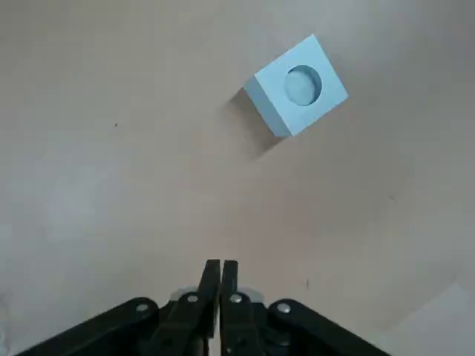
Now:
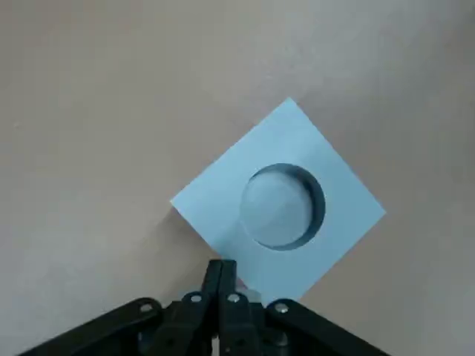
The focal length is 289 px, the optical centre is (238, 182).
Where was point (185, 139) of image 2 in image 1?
[248, 54]
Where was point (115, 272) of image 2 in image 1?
[202, 124]
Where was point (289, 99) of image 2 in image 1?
[312, 35]
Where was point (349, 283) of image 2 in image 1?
[326, 150]
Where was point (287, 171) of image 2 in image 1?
[306, 71]
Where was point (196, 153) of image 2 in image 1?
[253, 63]
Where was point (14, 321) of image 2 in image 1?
[148, 142]
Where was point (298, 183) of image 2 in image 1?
[310, 78]
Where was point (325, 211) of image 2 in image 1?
[321, 91]
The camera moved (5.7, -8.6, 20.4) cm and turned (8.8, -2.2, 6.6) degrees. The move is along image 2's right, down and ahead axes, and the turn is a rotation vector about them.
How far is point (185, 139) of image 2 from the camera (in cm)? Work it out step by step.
Match in image 1: (248, 54)
Lens distortion: small
Without the rotation = (248, 54) rotated by (-8.8, 2.2, -6.6) degrees = (247, 103)
Disparity in x = 247 - 185 = 62 px
Pixels from centre = 247 - 238 = 9 px
Depth = (focal length * move right - pixels from centre * move ahead) / disparity = (289 * 5.7 - 9 * 20.4) / 62 = (1647.3 - 183.6) / 62 = 1463.7 / 62 = 23.6 cm
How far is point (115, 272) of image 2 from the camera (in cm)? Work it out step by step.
Match in image 1: (202, 124)
Lens distortion: small
Without the rotation = (202, 124) rotated by (-8.8, 2.2, -6.6) degrees = (210, 173)
Disparity in y = 173 - 272 = -99 px
Pixels from centre = 173 - 182 = -9 px
Depth = (focal length * move down - pixels from centre * move ahead) / disparity = (289 * (-8.6) - (-9) * 20.4) / (-99) = (-2485.4 - (-183.6)) / (-99) = -2301.8 / (-99) = 23.3 cm
